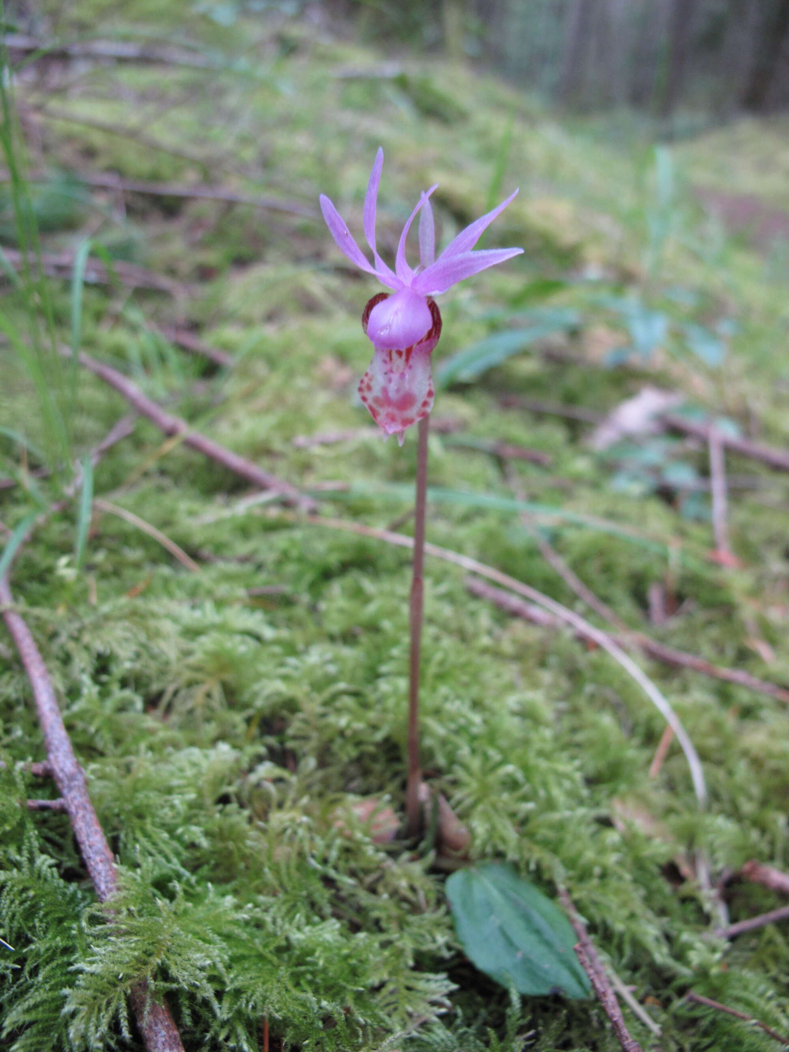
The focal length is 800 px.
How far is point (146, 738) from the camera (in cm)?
14.9
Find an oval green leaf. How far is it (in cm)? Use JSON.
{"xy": [514, 932], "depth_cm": 13.5}
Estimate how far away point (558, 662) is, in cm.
19.6
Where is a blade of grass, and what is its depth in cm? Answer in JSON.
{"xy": [77, 313], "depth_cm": 19.1}
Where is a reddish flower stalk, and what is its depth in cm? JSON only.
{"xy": [410, 370], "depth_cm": 11.9}
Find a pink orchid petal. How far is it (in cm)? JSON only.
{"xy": [371, 220], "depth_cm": 11.4}
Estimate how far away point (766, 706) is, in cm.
19.9
